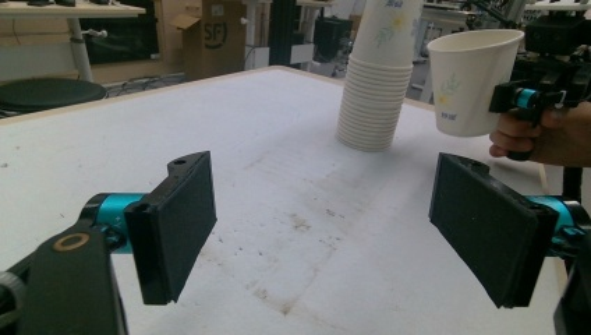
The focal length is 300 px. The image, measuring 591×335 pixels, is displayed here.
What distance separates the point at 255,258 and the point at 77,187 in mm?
164

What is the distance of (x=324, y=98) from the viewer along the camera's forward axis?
0.527 meters

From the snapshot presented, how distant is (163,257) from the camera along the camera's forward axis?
6.8 cm

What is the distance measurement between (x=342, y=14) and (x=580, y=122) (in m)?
4.701

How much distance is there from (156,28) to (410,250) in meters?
2.828

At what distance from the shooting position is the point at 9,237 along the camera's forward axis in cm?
19.5

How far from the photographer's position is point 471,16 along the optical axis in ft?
4.399

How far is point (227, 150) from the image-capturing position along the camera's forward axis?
0.329 meters

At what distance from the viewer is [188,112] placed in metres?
0.407

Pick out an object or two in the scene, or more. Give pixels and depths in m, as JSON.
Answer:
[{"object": "held cup", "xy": [469, 78], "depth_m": 0.250}]

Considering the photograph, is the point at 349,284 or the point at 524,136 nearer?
the point at 349,284

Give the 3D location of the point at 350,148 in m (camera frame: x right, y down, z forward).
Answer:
(0.066, -0.022, 0.365)

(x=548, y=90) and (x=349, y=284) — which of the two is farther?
(x=548, y=90)

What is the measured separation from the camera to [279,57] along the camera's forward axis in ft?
4.805

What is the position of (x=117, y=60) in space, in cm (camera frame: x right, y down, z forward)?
(-138.4, -82.7, 233.7)

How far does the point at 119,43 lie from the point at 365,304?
2745 millimetres

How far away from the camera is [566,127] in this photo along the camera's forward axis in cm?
30.9

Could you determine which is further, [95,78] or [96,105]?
[95,78]
